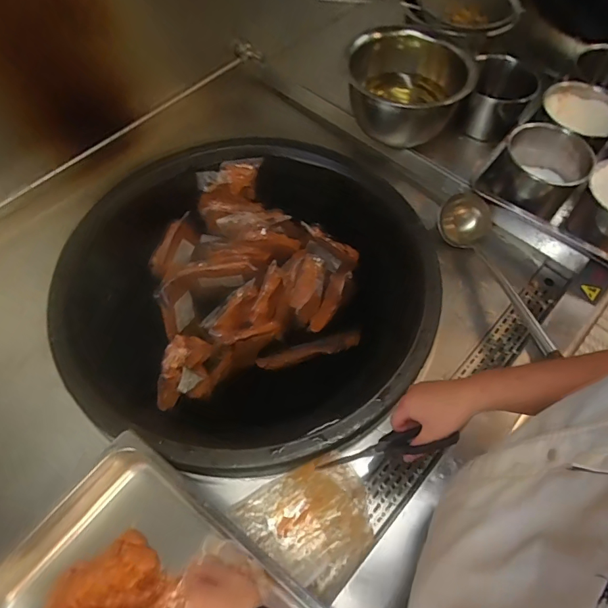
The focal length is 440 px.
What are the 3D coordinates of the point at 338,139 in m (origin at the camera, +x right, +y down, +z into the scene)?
(0.094, -0.442, 1.195)

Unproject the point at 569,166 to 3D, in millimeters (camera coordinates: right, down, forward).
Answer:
(585, -302, 946)

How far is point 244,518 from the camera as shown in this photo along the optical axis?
0.69 m

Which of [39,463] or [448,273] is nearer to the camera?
[39,463]

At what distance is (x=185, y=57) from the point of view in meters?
1.24

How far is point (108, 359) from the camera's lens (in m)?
0.88

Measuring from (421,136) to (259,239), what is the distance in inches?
18.34

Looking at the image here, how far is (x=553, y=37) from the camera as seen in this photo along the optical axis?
1.23 m

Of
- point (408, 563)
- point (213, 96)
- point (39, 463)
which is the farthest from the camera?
point (213, 96)

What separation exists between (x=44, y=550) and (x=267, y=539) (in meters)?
0.33

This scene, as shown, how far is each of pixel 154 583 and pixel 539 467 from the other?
55.6 centimetres

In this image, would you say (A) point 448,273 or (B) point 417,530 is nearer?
(B) point 417,530

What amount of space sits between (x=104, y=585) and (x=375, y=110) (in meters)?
1.02

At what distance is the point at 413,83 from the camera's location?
1179mm

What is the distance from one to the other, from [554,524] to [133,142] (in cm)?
127.8

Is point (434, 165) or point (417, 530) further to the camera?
point (434, 165)

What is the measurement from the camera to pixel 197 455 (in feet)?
2.30

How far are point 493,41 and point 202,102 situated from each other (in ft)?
2.60

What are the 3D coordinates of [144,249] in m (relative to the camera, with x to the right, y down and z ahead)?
(-0.365, -0.124, 1.039)

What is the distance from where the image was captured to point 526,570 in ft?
1.08

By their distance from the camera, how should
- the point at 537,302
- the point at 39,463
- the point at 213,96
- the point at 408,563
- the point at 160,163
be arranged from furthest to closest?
the point at 213,96, the point at 160,163, the point at 537,302, the point at 39,463, the point at 408,563

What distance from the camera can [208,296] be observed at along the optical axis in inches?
38.78

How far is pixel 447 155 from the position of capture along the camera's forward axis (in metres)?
1.11
